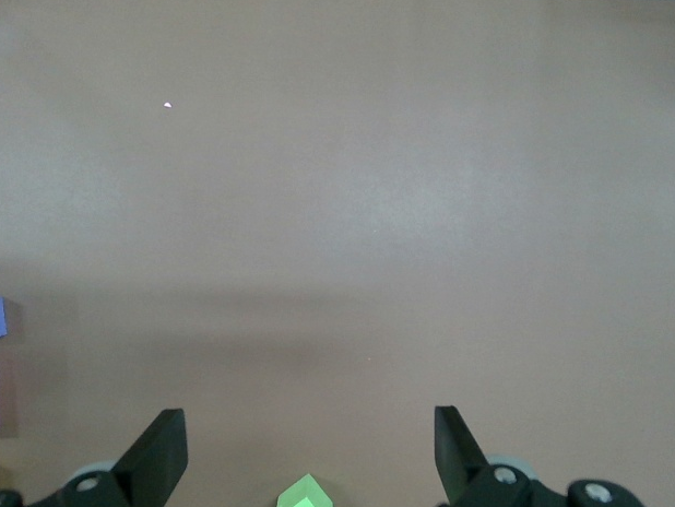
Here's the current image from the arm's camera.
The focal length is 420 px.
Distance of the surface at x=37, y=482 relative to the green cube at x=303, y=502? about 426 millimetres
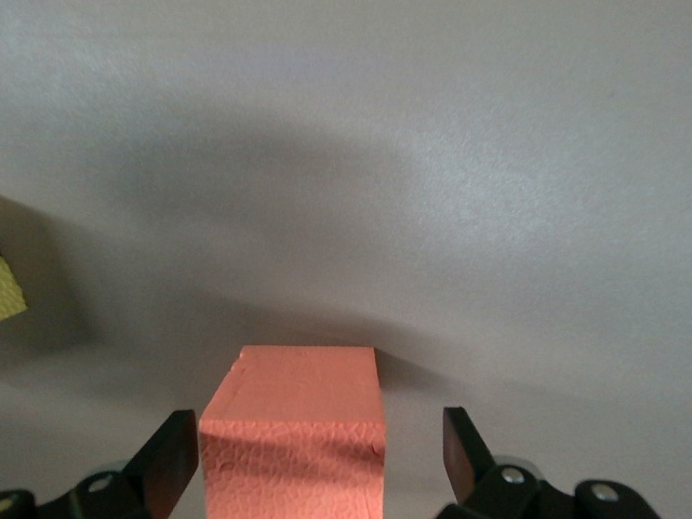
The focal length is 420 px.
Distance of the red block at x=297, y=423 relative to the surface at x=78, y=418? about 135 millimetres
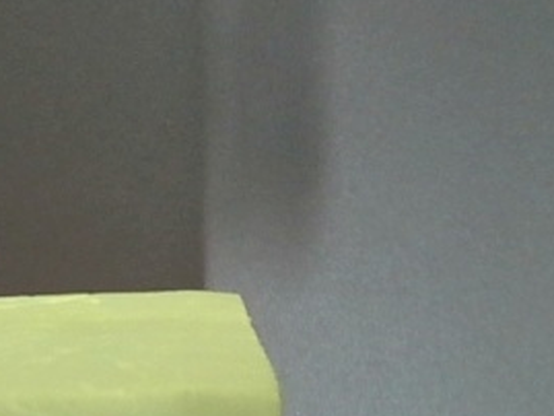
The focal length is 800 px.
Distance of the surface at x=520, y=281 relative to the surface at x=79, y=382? about 148 millimetres
